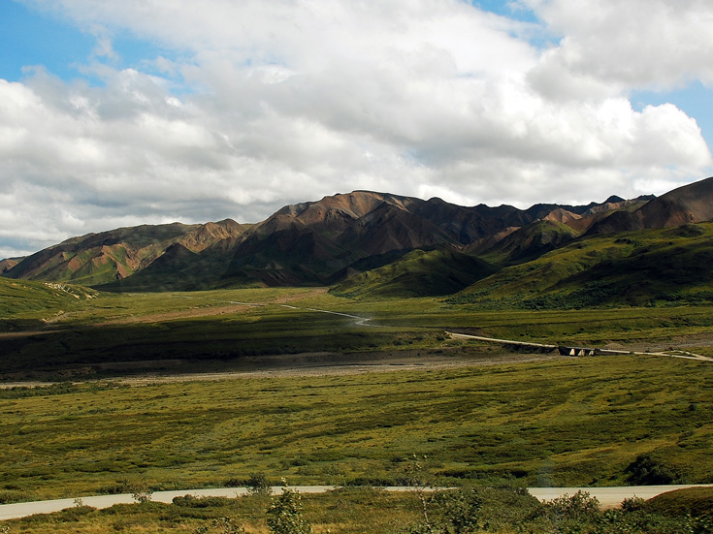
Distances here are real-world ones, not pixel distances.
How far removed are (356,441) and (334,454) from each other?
654 cm

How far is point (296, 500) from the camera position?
23423 millimetres

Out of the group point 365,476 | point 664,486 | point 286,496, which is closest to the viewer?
point 286,496

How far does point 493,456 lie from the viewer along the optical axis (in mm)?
58984

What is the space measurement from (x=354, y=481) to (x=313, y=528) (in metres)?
17.1

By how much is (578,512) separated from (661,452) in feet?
82.3

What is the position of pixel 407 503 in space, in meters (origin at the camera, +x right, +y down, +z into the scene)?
(3.43, 16.06, 41.96)

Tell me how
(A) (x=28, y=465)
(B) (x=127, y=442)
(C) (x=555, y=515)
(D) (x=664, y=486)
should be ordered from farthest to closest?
1. (B) (x=127, y=442)
2. (A) (x=28, y=465)
3. (D) (x=664, y=486)
4. (C) (x=555, y=515)

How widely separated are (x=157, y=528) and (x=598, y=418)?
54.9 m

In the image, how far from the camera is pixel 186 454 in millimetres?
67948

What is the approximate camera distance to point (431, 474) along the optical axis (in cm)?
5164

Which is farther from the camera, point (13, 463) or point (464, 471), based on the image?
point (13, 463)

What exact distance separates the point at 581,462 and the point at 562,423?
1944 cm

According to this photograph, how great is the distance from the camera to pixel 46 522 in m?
38.5

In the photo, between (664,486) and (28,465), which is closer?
(664,486)

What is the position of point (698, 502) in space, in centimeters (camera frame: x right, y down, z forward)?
(1783, 1233, 3297)

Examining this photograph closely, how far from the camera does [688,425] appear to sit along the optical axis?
6579 centimetres

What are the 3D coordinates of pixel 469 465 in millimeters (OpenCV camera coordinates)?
(10053, 17934, 55991)

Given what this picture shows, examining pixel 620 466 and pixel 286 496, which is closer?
pixel 286 496

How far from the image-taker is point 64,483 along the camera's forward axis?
181ft

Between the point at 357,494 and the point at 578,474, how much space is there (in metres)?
18.5

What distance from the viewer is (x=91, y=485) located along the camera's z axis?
5289 cm

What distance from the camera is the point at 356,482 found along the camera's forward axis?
50.5m
